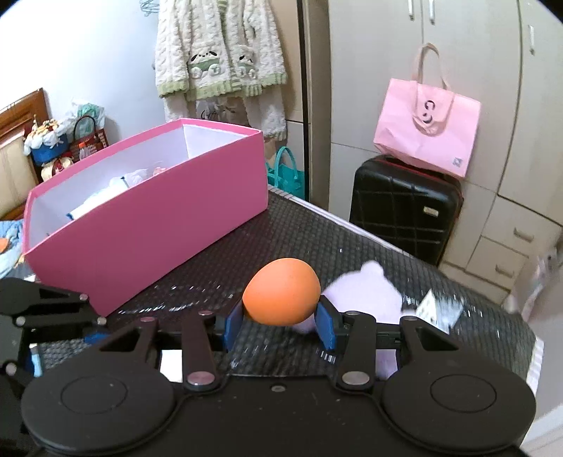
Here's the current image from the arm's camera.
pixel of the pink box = x=148, y=218
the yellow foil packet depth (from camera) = Not visible
